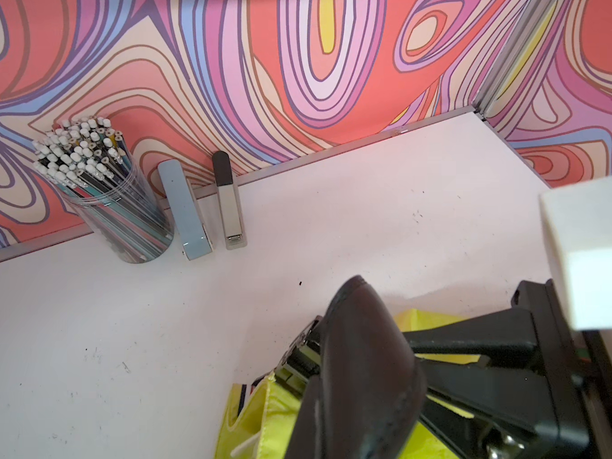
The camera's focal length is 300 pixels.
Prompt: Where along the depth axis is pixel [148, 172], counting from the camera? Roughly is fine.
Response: 50 centimeters.

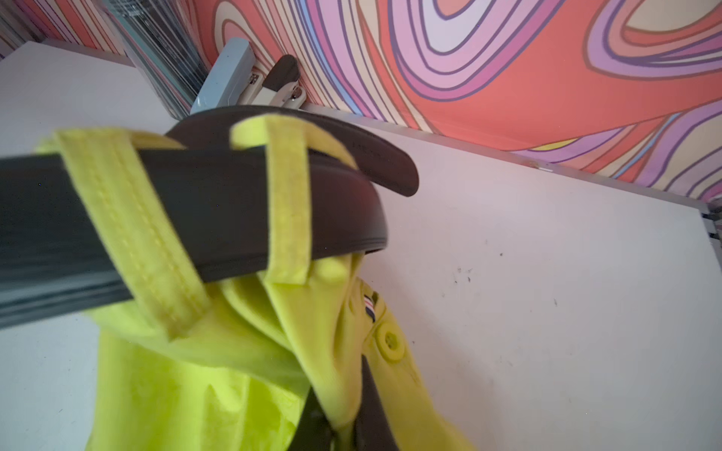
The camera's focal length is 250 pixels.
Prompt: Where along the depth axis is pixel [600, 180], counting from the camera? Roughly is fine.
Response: 39 centimeters.

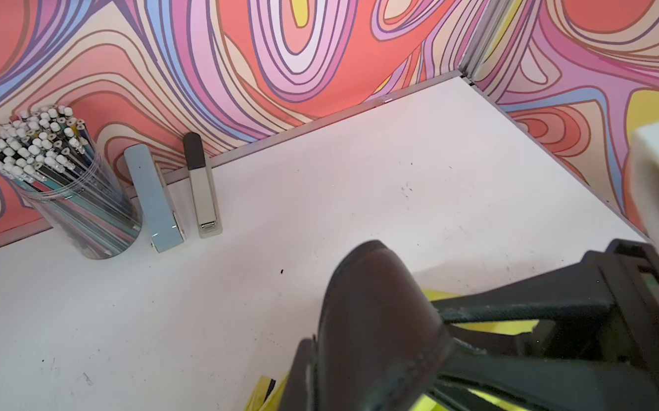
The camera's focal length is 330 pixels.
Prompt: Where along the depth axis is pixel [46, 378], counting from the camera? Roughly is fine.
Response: 38 centimeters.

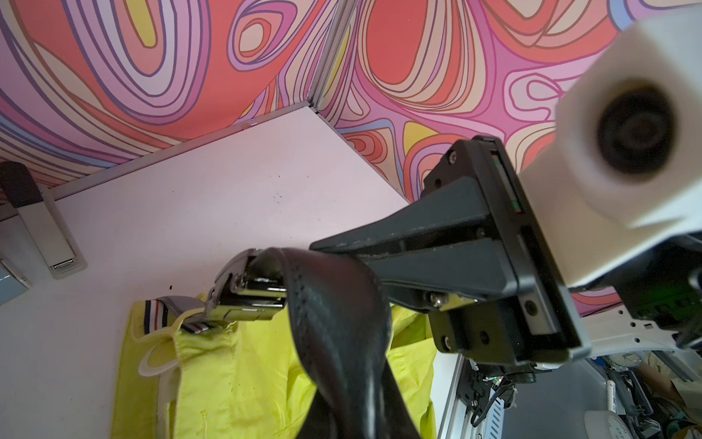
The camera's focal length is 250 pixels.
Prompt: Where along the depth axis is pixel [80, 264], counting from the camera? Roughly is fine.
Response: 35 centimeters.

